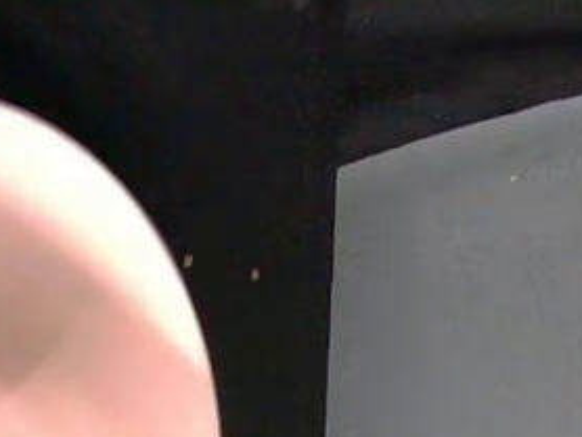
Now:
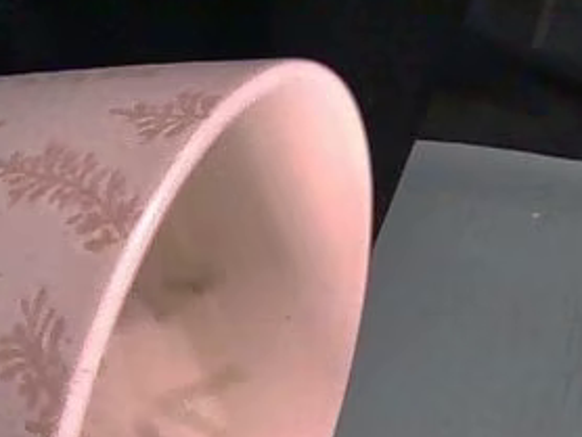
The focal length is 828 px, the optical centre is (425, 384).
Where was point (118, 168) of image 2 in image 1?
out of view
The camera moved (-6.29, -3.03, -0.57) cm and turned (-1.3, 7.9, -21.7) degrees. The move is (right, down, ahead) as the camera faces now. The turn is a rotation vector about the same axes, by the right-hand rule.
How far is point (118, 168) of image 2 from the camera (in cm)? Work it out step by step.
Match in image 1: out of view, so can't triangulate
Depth ~ 10.6 cm
